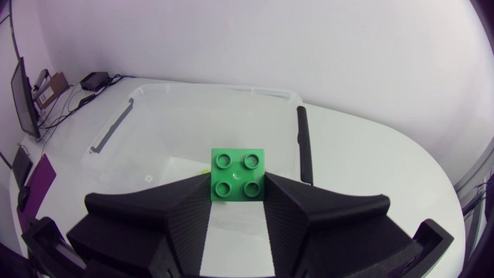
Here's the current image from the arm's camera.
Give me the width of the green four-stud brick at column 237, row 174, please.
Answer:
around 30 millimeters
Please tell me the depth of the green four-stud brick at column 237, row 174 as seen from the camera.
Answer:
around 97 millimeters
